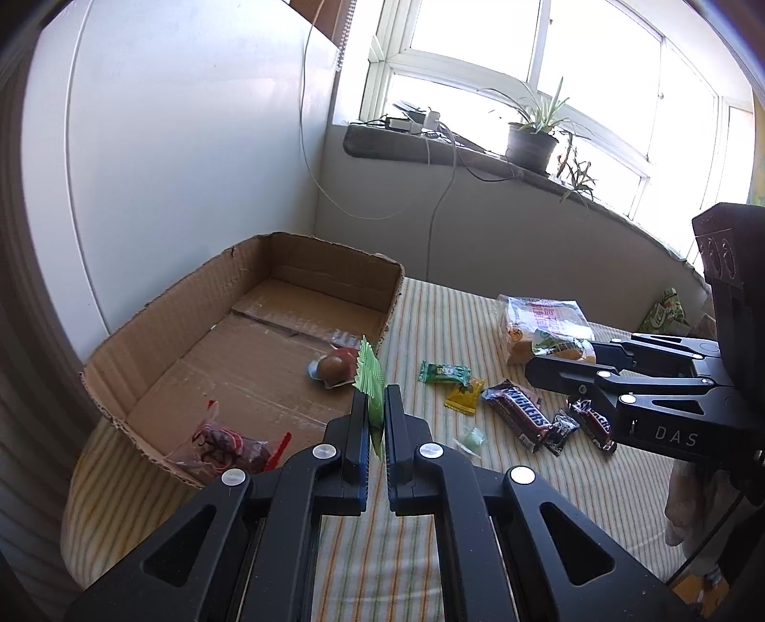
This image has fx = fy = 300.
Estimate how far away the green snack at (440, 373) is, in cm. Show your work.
Actual size ≈ 4.7 cm
Opposite edges: (419, 371), (470, 377)
Apparent size = √((470 - 419)² + (377 - 371)²) = 51 px
Distance from the camera = focal length · actual size / apparent size = 300 · 4.7 / 51 = 27.6 cm
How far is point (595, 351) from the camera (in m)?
0.146
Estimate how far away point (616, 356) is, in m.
0.137
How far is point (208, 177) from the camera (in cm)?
25.4
